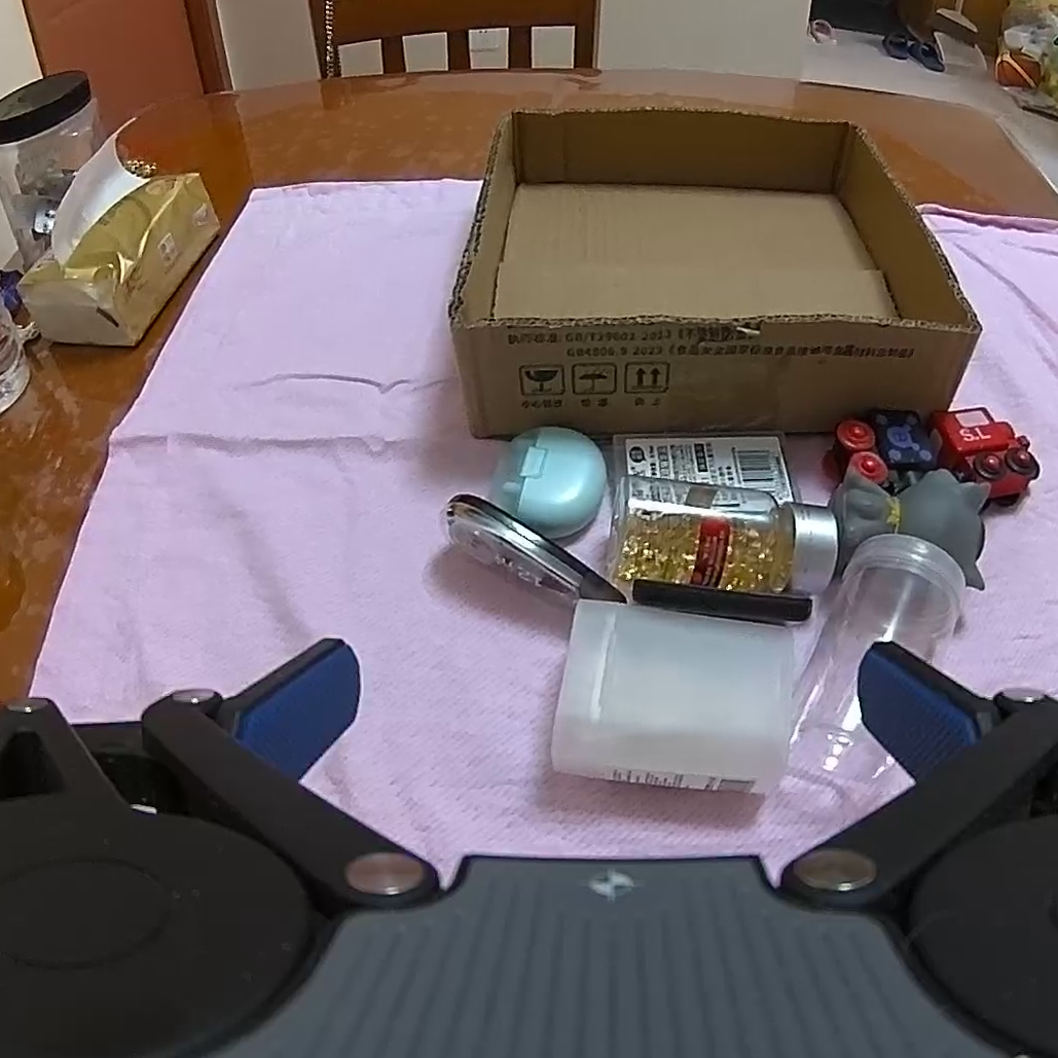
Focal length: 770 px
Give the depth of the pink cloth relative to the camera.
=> ~37 cm
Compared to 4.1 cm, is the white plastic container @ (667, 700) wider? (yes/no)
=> Yes
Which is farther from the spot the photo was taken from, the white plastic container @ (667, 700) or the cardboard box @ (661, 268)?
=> The cardboard box
